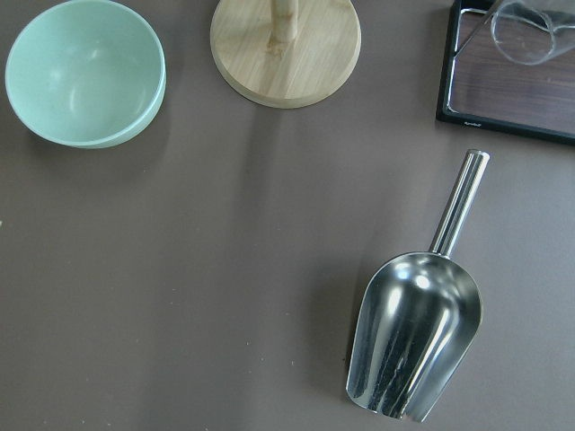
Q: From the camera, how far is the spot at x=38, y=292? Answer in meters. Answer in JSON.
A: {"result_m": 0.378}
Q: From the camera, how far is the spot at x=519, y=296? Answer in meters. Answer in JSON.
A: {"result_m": 0.385}
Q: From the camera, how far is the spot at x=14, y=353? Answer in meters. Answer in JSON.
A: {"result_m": 0.370}
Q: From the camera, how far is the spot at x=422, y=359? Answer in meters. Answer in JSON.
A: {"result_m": 0.354}
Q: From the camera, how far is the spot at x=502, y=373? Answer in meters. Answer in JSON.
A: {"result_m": 0.374}
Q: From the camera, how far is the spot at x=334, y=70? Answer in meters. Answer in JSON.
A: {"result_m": 0.408}
